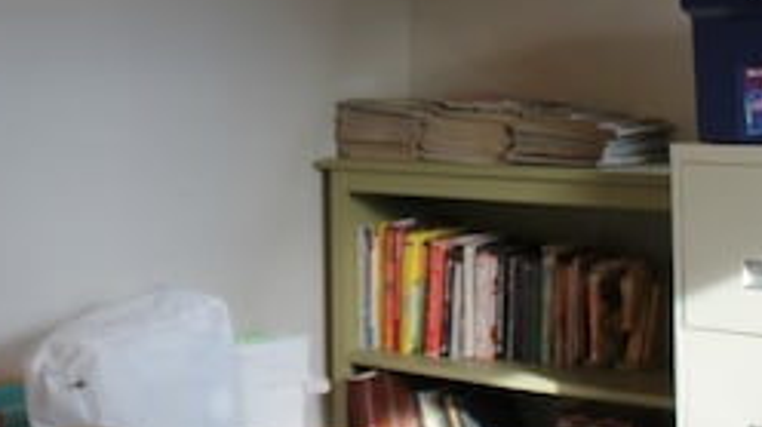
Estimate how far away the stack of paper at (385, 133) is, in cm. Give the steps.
Edge pixels: (334, 129), (425, 129)
Real size: about 20.8 cm
Apparent size = 425 - 334 = 91 px
Focal length: about 1670 px
Depth = focal length * real size / apparent size = 1670 * 20.8 / 91 = 381.7 cm
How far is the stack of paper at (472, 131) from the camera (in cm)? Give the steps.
Edge pixels: (421, 137), (512, 138)
Real size: about 19.7 cm
Apparent size = sqrt((512 - 421)^2 + (138 - 137)^2) = 91 px
Depth = focal length * real size / apparent size = 1670 * 19.7 / 91 = 361.5 cm
